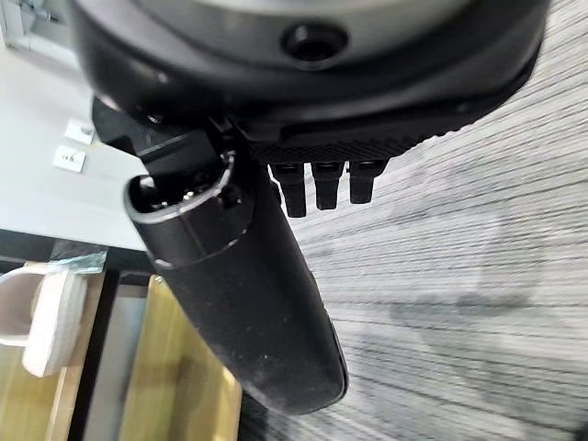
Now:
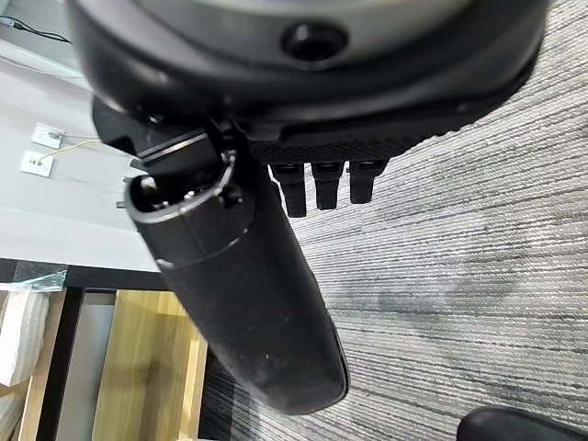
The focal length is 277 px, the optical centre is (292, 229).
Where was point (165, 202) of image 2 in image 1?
on the gripper
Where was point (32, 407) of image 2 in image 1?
[64, 405]
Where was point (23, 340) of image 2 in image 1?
[59, 325]
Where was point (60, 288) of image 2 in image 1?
[99, 270]
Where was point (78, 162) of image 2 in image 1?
[109, 158]
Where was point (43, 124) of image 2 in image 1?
[76, 120]
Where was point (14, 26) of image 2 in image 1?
[50, 19]
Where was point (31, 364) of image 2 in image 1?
[67, 351]
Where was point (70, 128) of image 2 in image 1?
hidden
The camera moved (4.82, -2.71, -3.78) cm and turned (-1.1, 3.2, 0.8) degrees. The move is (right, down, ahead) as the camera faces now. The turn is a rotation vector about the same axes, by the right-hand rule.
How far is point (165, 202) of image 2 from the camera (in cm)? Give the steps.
Match in image 1: it moves with the camera, so can't triangulate
Depth by eye: about 6.7 cm
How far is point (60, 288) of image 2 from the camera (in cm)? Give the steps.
Match in image 1: (99, 270)
Lens distortion: small
Corrected for the turn = (99, 270) rotated by (1.1, -3.2, -0.8) degrees = (76, 269)
Parallax in y = 269 - 288 = -19 px
Pixels from centre = 269 - 229 = 40 px
Depth = (focal length * move down - pixels from centre * move ahead) / parallax = (277 * (-2.71) - 40 * (-3.78)) / (-19) = (-750.67 - (-151.2)) / (-19) = -599.47 / (-19) = 31.6 cm
